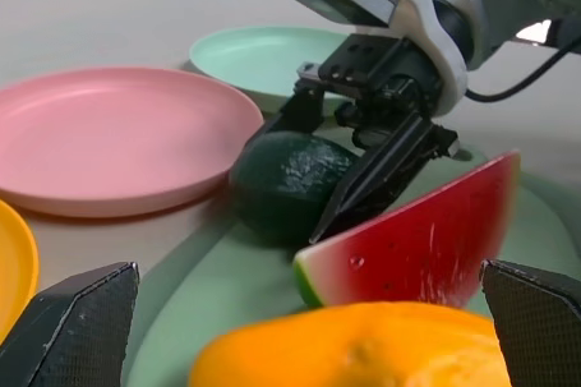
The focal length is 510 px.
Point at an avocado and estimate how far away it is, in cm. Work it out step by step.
Location: (286, 174)
Endpoints: (254, 231), (312, 134)
Size in pixels = √((312 - 254)² + (231 - 134)²) = 113 px
Real size ≈ 5.3 cm
Depth = focal length · real size / size in pixels = 510 · 5.3 / 113 = 23.9 cm
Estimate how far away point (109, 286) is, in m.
0.083
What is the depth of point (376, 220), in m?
0.178
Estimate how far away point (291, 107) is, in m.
0.271
